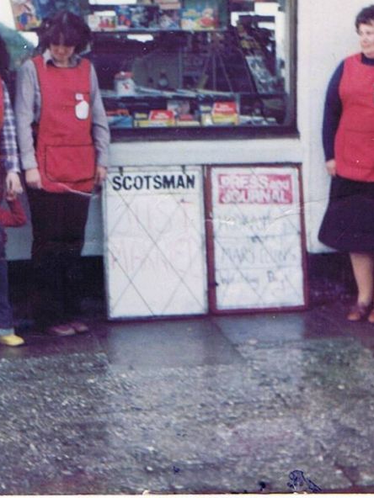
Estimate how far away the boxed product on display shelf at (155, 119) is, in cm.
687.9
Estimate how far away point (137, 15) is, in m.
6.828
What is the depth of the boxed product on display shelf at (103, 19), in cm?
675.0
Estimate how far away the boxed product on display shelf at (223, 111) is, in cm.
697.3
